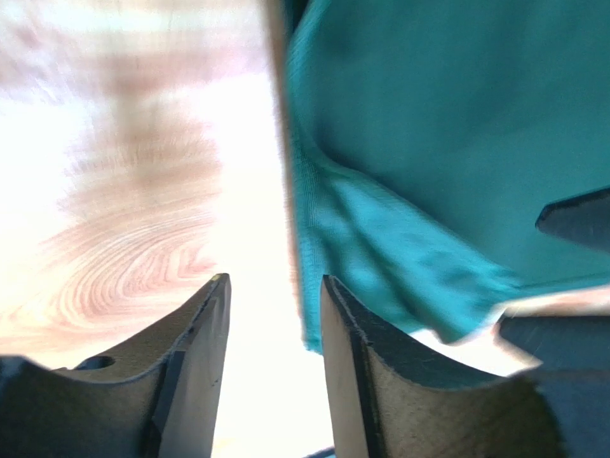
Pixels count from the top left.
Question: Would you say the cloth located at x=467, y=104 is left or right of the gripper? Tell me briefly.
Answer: Confirmed: right.

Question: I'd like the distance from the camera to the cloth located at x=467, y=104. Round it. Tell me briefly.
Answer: 0.22 m, roughly.

